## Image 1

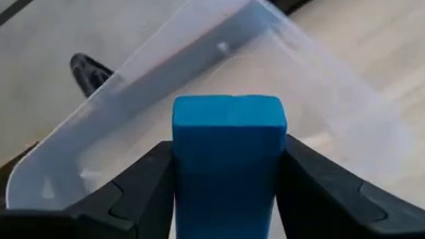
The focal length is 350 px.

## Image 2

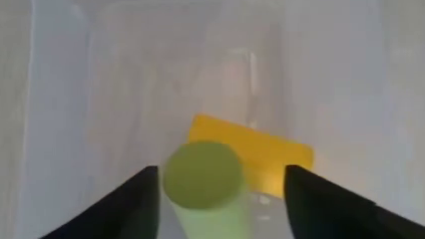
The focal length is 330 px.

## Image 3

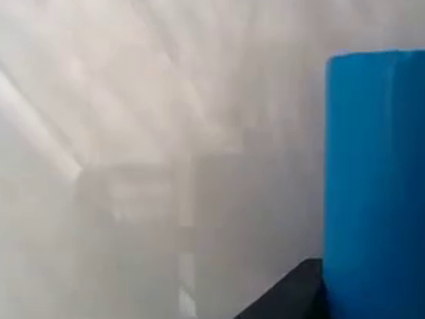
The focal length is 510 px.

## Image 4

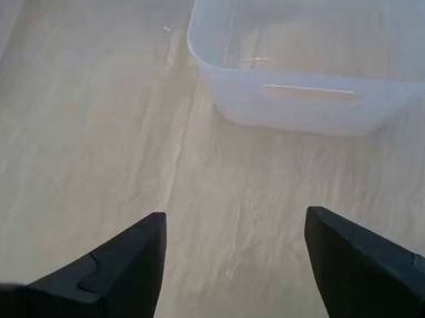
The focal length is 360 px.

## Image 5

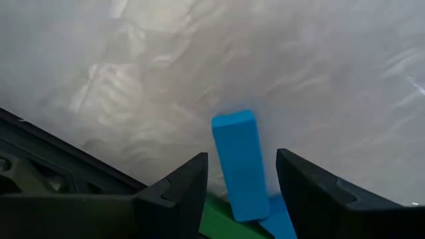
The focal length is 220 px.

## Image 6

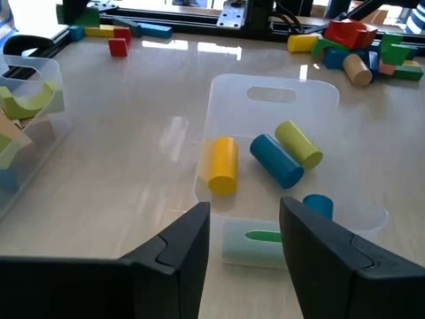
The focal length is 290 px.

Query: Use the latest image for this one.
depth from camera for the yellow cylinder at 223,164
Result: 292 millimeters
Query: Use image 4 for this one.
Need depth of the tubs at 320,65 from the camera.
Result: 280 millimeters
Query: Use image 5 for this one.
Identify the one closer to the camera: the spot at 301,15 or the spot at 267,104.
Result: the spot at 301,15
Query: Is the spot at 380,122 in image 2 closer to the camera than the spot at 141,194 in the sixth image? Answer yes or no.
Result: yes
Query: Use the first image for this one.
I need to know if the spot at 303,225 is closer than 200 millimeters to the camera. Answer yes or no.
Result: yes
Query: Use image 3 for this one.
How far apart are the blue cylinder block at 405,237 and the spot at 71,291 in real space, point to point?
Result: 75 millimeters
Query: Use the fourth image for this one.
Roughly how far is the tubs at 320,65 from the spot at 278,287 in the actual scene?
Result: 165 millimeters
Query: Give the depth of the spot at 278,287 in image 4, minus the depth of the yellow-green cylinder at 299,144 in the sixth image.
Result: -87 millimeters
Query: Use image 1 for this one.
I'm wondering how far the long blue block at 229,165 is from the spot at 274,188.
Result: 16 millimeters
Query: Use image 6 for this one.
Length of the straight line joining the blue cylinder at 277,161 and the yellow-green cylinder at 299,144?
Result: 38 millimeters
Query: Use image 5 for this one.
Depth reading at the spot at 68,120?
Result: 131 millimeters
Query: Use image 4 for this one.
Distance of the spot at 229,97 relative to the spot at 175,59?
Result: 89 millimeters
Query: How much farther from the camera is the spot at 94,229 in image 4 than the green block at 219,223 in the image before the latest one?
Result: 107 millimeters
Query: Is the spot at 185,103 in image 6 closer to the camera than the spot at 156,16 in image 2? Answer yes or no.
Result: no
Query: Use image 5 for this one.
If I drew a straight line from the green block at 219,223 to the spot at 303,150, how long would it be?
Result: 74 millimeters
